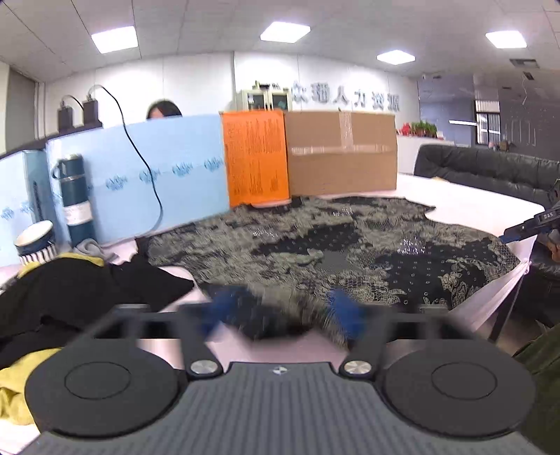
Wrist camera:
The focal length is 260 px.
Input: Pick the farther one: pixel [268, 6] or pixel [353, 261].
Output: Pixel [268, 6] is more distant.
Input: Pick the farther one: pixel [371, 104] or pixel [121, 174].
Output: Pixel [371, 104] is more distant.
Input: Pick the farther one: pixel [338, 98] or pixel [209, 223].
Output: Pixel [338, 98] is more distant.
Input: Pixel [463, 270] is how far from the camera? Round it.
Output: I'd say 12in.
